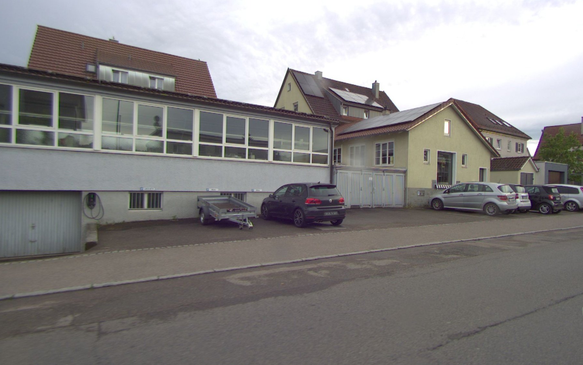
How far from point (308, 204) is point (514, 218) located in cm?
1015

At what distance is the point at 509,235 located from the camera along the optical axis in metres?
10.4

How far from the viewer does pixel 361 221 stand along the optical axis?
11826mm

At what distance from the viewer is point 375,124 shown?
21.1 m

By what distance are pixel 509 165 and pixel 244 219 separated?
23989 mm

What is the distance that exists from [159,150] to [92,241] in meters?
5.29

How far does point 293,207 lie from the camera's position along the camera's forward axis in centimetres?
1099

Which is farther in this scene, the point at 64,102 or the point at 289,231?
the point at 64,102

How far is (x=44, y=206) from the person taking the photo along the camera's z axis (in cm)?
1062

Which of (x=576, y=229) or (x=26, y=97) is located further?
(x=26, y=97)

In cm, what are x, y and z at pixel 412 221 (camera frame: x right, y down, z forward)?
(468, 144, 1238)

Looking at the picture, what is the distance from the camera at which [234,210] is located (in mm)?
10632

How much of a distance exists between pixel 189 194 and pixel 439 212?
11450 mm

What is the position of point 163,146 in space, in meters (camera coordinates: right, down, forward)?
(-4.91, -1.35, 12.23)

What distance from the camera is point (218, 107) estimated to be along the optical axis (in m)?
13.2

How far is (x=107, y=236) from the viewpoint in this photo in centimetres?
853

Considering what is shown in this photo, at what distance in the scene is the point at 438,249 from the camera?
25.7 feet

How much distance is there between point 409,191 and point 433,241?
10.4 m

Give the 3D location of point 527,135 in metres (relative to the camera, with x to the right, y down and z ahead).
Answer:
(30.61, -5.87, 41.46)

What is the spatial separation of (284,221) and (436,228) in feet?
17.4

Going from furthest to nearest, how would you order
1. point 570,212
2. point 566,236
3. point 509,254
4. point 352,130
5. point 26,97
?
1. point 352,130
2. point 570,212
3. point 26,97
4. point 566,236
5. point 509,254

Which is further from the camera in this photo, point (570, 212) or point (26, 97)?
point (570, 212)

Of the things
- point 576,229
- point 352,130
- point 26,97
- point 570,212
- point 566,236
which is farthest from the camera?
point 352,130
